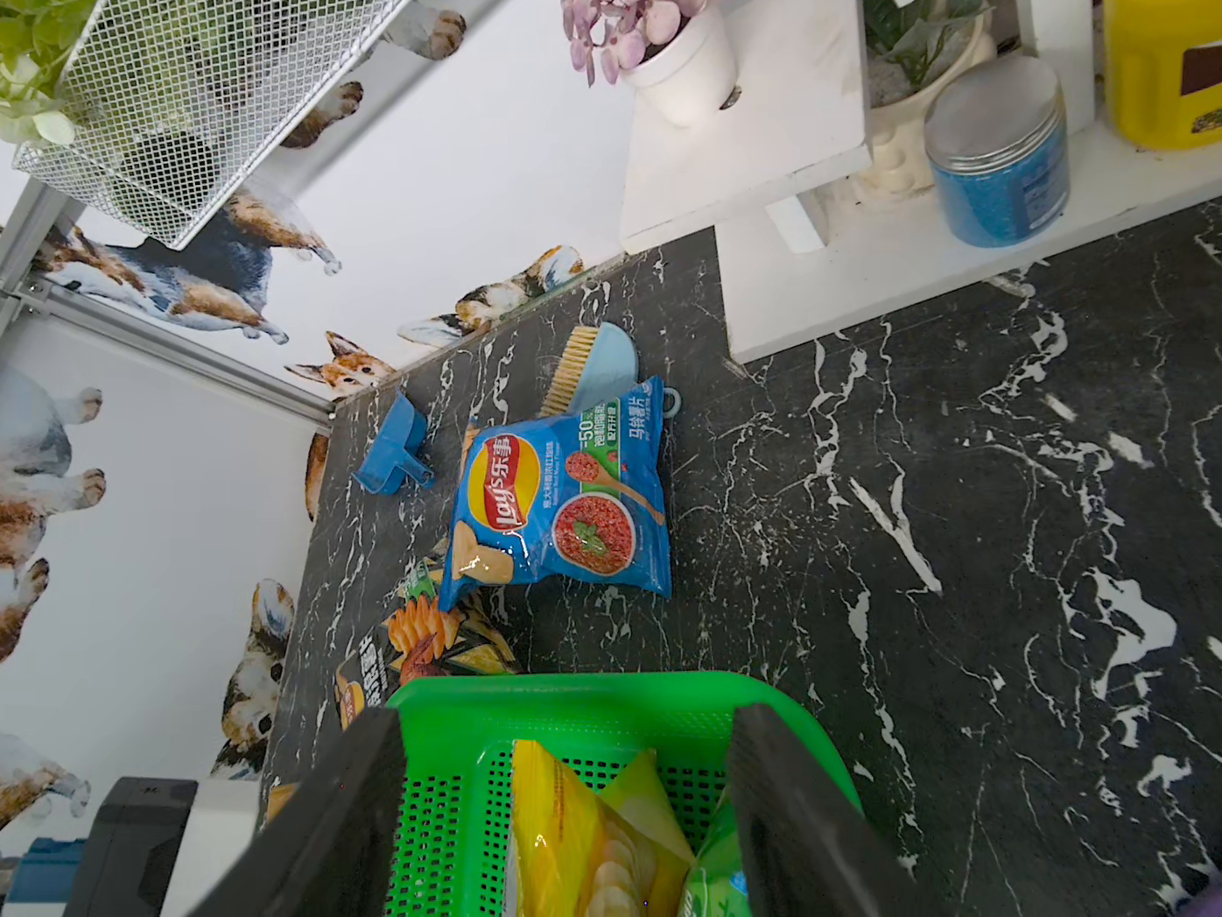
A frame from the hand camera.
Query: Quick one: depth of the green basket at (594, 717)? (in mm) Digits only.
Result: 390
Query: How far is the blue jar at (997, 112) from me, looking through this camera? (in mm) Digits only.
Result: 320
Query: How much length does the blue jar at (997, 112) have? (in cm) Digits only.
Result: 9.9
